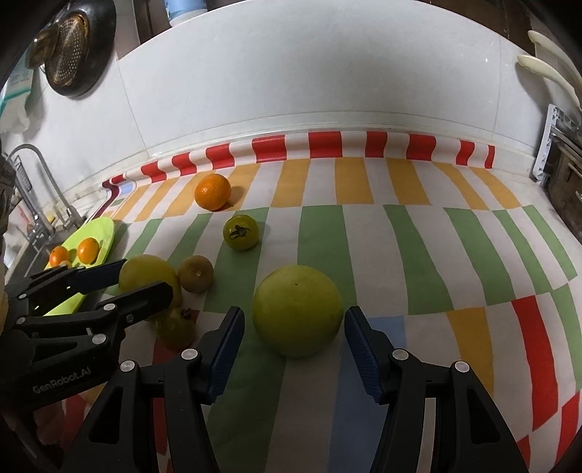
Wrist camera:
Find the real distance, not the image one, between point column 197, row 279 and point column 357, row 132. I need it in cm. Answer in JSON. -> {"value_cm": 24.8}
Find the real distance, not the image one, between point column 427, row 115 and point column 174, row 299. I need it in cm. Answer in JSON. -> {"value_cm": 36.4}
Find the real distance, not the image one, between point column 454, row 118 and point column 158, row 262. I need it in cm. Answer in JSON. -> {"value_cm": 39.7}
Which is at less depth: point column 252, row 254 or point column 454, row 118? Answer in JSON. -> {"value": "point column 252, row 254"}
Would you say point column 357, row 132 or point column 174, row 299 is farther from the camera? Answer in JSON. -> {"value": "point column 357, row 132"}
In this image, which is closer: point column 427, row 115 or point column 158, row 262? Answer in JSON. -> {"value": "point column 158, row 262"}
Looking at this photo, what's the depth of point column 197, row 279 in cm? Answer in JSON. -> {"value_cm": 14.7}
